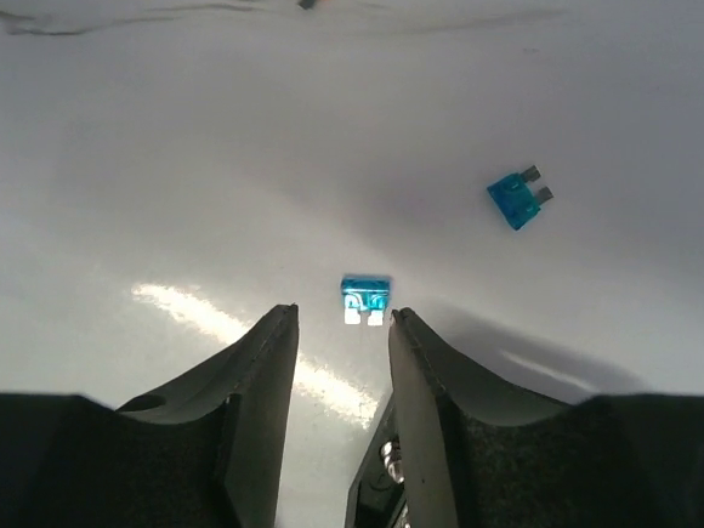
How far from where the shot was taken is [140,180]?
0.18m

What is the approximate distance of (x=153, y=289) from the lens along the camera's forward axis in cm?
19.8

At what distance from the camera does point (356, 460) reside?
215 millimetres

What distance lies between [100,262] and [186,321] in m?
0.04

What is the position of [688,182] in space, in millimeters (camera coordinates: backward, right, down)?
(-170, 122, -29)

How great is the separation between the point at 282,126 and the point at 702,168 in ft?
0.50

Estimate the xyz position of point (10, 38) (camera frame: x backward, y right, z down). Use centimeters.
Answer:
(-17.3, -12.6, -8.3)

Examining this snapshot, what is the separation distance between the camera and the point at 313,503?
224 millimetres

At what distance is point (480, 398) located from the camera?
7.8cm

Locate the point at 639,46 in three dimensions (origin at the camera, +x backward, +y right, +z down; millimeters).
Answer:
(-159, 97, -74)

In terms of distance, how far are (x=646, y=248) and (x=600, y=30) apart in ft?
0.26

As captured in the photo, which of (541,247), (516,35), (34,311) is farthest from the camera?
(34,311)

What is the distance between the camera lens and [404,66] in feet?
0.55

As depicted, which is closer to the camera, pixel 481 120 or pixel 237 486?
pixel 237 486

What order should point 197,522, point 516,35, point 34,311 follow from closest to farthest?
1. point 197,522
2. point 516,35
3. point 34,311

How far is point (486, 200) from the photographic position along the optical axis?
0.583 feet

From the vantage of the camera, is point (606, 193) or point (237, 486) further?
point (606, 193)

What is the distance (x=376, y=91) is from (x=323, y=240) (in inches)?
2.32

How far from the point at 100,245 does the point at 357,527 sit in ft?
0.52

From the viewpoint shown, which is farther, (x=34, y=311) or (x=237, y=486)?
(x=34, y=311)

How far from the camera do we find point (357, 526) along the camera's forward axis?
199mm

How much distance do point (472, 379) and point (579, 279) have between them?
11.8cm

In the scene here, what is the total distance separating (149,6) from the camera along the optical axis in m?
0.17
